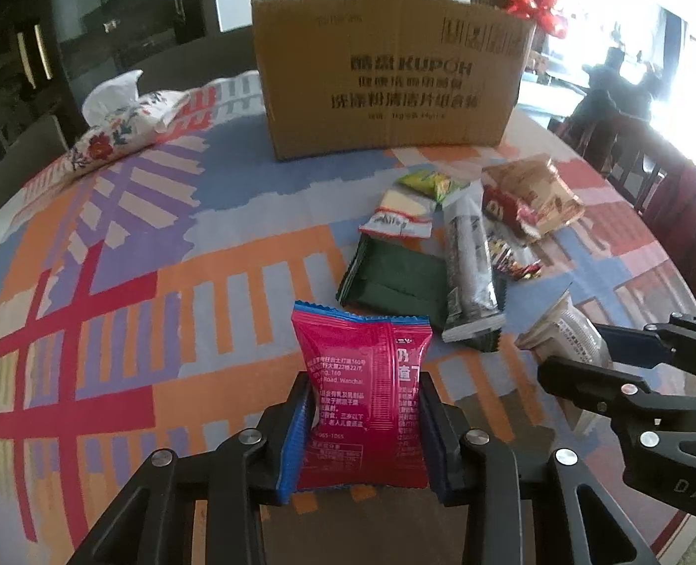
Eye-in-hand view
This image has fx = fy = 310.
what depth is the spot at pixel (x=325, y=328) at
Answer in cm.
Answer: That's 11.9 cm.
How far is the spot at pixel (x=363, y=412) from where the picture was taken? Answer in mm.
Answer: About 97 mm from the camera.
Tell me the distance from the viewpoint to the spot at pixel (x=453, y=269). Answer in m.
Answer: Looks like 0.155 m.
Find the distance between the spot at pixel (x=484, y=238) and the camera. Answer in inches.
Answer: Looks like 6.3 in.
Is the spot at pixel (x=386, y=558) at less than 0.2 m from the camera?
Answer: yes
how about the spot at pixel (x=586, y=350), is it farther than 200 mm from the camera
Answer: no
